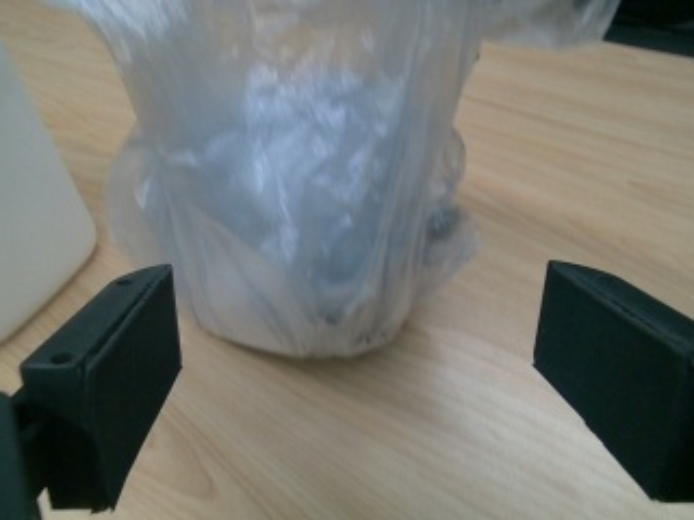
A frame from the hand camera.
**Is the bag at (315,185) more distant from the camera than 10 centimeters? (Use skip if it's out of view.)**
Yes

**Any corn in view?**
No

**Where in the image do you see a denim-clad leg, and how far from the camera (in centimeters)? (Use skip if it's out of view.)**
skip

